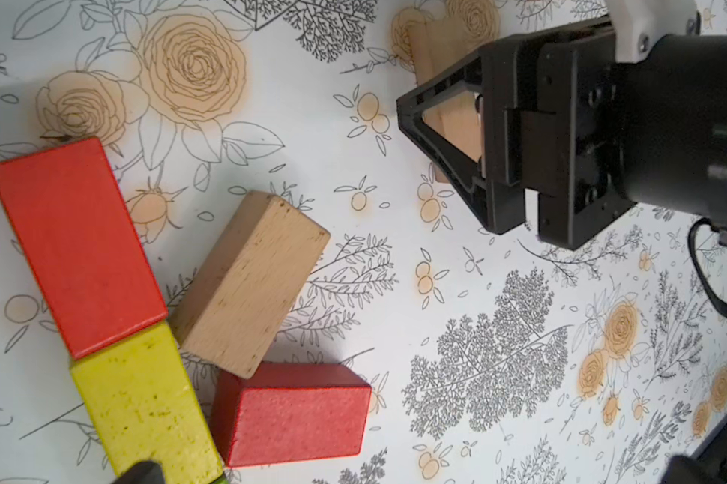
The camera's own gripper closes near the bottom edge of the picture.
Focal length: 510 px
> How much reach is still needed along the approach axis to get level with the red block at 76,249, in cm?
approximately 6.8 centimetres
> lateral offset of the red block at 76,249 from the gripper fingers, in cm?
left 10.0 centimetres
